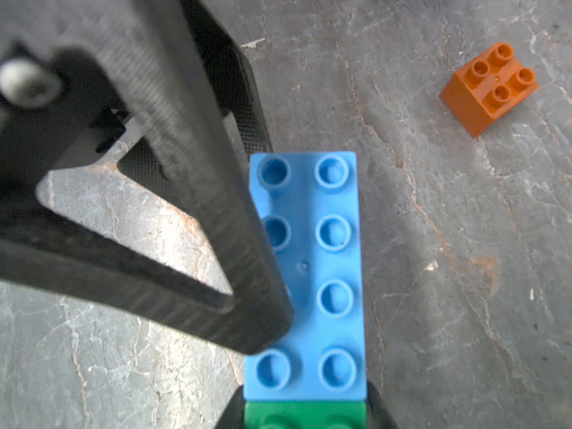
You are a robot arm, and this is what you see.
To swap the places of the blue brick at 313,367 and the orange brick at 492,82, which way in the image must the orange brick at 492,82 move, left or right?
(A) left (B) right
(A)
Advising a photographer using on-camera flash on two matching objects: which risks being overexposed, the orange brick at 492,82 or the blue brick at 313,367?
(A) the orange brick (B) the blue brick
(B)
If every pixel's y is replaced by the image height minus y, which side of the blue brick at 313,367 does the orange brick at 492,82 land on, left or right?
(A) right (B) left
(A)
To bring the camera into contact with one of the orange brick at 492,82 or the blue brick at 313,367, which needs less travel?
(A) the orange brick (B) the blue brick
(B)
